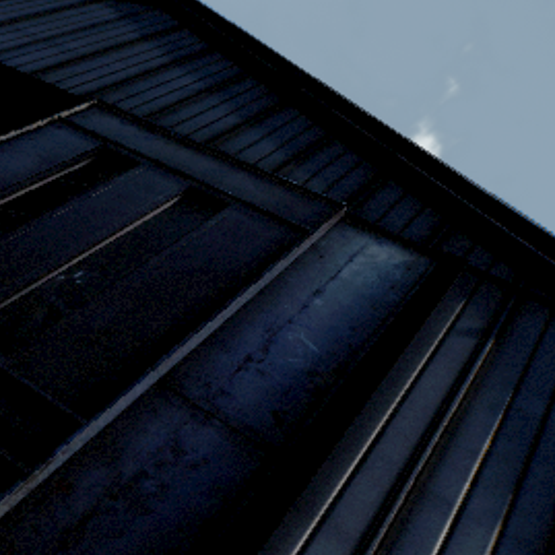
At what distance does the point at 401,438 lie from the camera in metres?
6.60

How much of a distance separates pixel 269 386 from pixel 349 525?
1633 mm

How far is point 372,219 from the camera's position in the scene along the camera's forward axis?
32.9ft

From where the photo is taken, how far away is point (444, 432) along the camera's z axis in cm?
681

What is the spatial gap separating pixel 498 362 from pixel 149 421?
13.5 ft

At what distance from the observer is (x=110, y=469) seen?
5.44 meters

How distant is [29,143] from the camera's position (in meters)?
9.47

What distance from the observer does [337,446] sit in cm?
631

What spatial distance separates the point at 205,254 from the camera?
8098 mm

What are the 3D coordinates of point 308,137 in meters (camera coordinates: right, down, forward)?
(0.45, -2.38, 11.93)

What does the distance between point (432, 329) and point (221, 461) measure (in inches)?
135

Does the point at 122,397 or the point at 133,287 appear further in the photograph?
the point at 133,287

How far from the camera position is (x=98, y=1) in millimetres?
16115

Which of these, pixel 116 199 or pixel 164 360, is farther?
pixel 116 199

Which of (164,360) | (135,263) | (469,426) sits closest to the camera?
(164,360)

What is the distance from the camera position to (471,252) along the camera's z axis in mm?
9812

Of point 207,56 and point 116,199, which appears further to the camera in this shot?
point 207,56

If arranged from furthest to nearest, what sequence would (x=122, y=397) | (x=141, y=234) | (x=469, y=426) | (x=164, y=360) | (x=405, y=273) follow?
1. (x=405, y=273)
2. (x=141, y=234)
3. (x=469, y=426)
4. (x=164, y=360)
5. (x=122, y=397)

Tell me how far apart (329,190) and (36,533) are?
7.07 m

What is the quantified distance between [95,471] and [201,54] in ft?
36.0

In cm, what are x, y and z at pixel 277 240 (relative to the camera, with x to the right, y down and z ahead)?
(-4, -46, 870)

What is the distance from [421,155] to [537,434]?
5.54 m

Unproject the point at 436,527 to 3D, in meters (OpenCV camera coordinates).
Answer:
(1.34, 2.16, 5.84)
